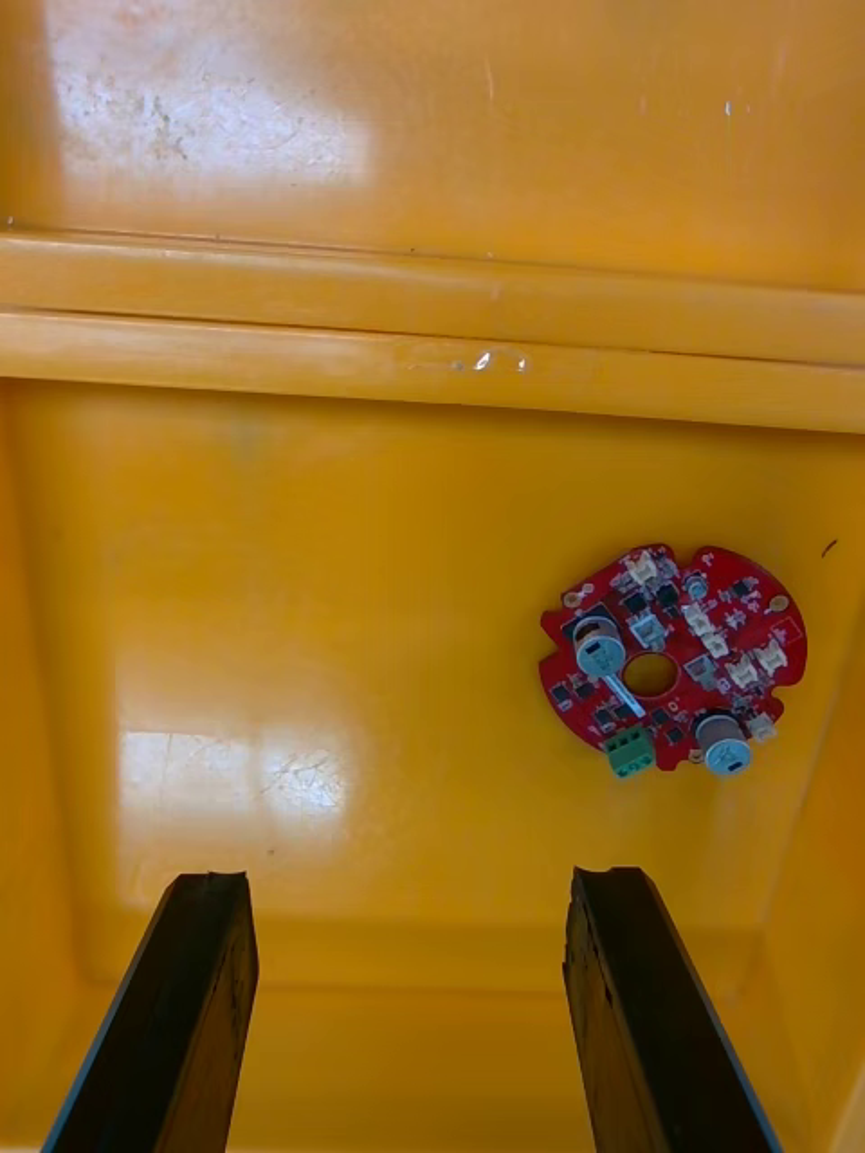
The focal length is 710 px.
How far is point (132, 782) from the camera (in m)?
0.276
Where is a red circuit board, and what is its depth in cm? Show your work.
Pixel: (671, 656)
Opposite edges: (541, 661), (806, 661)
Apparent size = 806 - 541 = 265 px
Physical size ~ 9.3 cm
Depth = focal length * physical size / apparent size = 710 * 9.3 / 265 = 24.9 cm
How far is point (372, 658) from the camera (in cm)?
25.9
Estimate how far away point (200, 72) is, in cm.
19.5
